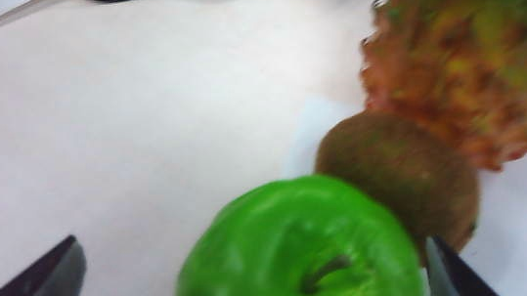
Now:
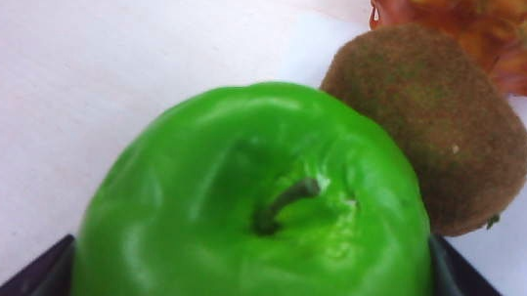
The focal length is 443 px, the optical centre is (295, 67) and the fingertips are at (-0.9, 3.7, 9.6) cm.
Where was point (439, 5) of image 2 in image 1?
[414, 100]
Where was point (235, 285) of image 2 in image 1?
out of view
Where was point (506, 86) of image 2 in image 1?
[472, 162]
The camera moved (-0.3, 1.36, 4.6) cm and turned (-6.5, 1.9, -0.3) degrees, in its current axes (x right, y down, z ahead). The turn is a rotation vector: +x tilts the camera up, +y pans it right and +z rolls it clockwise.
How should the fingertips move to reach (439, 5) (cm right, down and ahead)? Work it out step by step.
Match in image 1: (414, 100)
Lens distortion: small
With the camera's turn undone = (414, 100) rotated by (6.5, -1.9, 0.3) degrees = (398, 50)
Disparity in y = 50 - 5 = 45 px
Pixels from centre = 50 - 67 = -17 px
Depth = (focal length × move down - pixels from centre × move ahead) / disparity = (443 × 1.36 - (-17) × 4.6) / 45 = (602.48 - (-78.2)) / 45 = 680.68 / 45 = 15.1 cm
Right of the camera = (x - centre x) × depth / focal length = (439 - 295) × 15.1 / 443 = 4.9 cm
Down from the camera = (y - centre y) × depth / focal length = (5 - 67) × 15.1 / 443 = -2.1 cm
Offset = (right, down, depth) - fingertips = (4.9, -2.1, 15.1) - (-0.9, 3.7, 9.6) = (5.8, -5.8, 5.5) cm
Would the fingertips close on that exact spot? no
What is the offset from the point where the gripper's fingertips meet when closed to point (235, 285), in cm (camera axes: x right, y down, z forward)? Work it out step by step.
Match in image 1: out of view, so can't triangulate
Depth ≈ 7.6 cm
Right of the camera = (x - centre x) × depth / focal length = (235 - 295) × 7.6 / 443 = -1.0 cm
Down from the camera = (y - centre y) × depth / focal length = (285 - 67) × 7.6 / 443 = 3.7 cm
Offset = (right, down, depth) - fingertips = (-1.0, 3.7, 7.6) - (-0.9, 3.7, 9.6) = (-0.1, 0.0, -2.0) cm
Would the fingertips close on that exact spot? maybe
